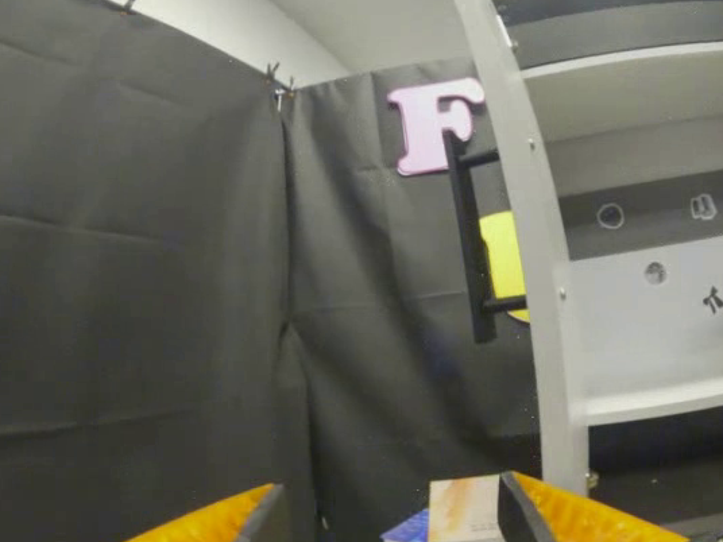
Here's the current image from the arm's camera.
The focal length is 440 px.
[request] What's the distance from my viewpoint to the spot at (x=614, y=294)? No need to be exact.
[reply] 0.65m
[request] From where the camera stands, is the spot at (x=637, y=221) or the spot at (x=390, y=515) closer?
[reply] The spot at (x=637, y=221)
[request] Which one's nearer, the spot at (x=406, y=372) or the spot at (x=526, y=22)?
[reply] The spot at (x=526, y=22)
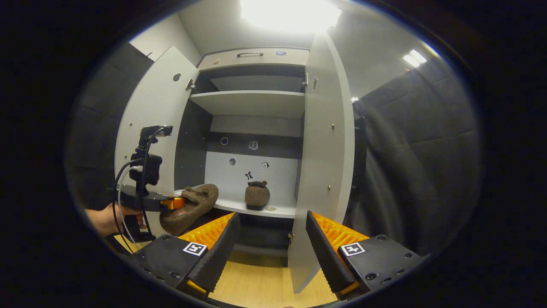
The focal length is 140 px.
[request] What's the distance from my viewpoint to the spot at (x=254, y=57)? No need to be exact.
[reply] 0.42m
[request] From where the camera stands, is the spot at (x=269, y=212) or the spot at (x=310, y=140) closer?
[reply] The spot at (x=310, y=140)
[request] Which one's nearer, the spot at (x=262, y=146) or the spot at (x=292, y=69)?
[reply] The spot at (x=292, y=69)
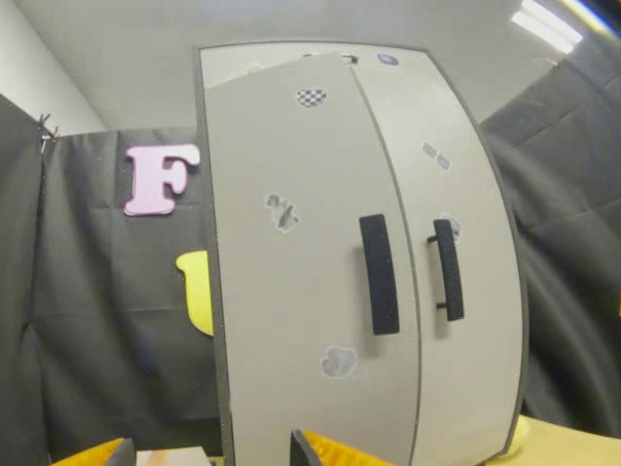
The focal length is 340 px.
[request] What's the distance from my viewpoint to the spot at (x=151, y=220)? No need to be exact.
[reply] 1.13m
